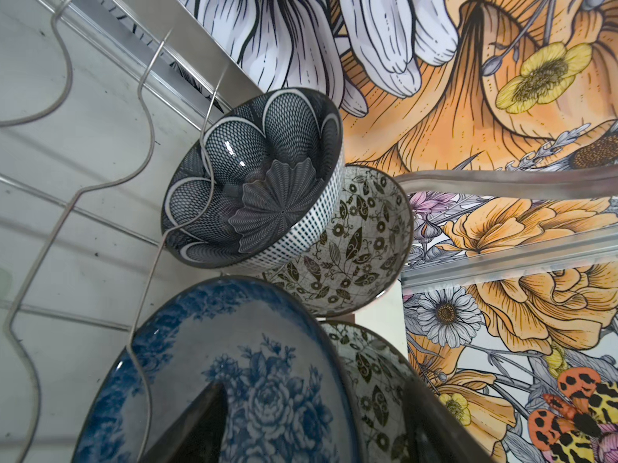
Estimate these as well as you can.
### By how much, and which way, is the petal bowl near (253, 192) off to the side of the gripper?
Something like 43 millimetres left.

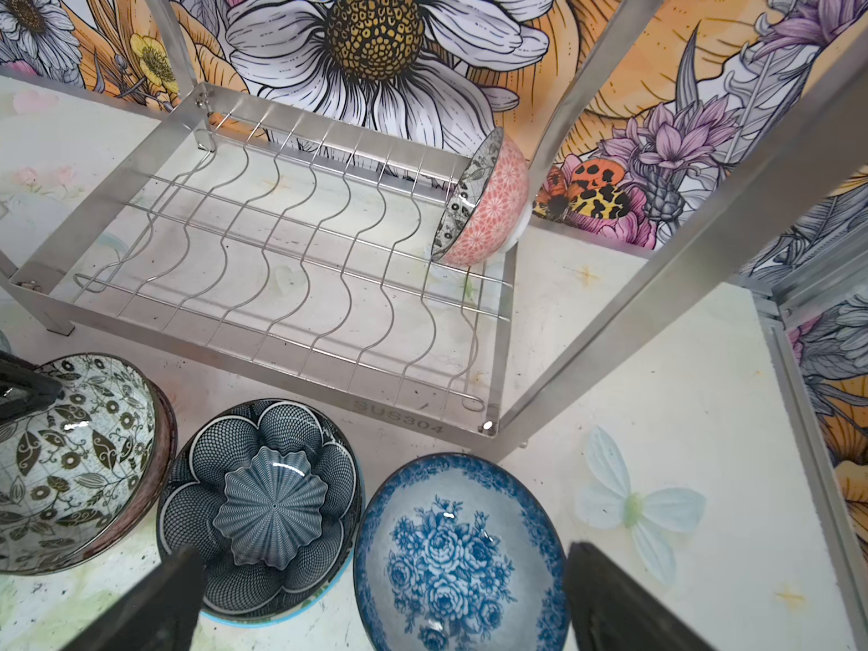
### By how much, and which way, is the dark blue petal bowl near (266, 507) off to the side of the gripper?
Something like 80 millimetres left.

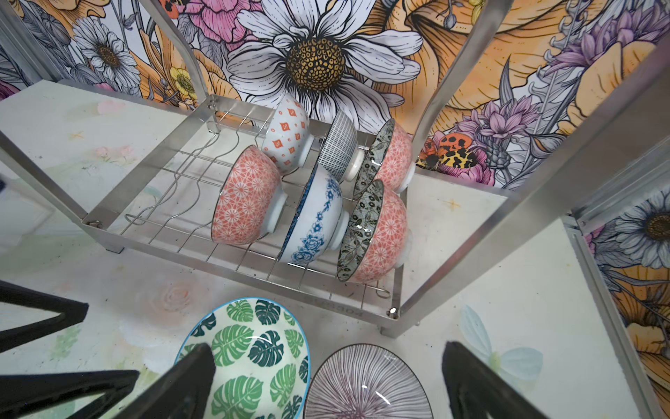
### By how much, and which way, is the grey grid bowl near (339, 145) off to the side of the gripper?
Something like 17 millimetres right.

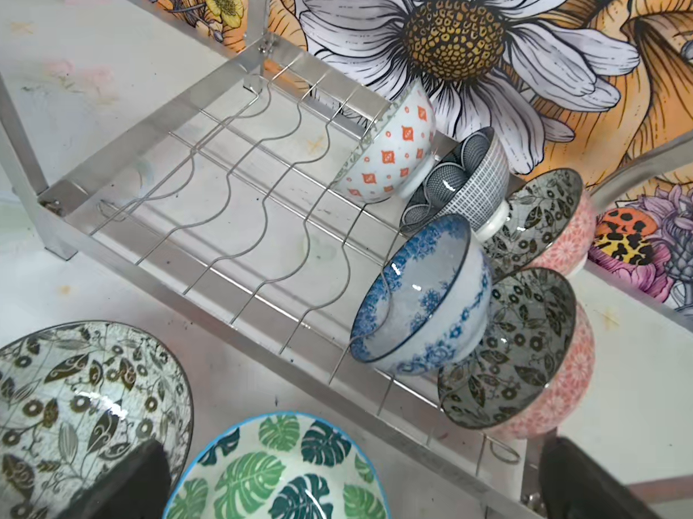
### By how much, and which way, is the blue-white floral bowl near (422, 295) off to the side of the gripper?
Something like 59 millimetres right.

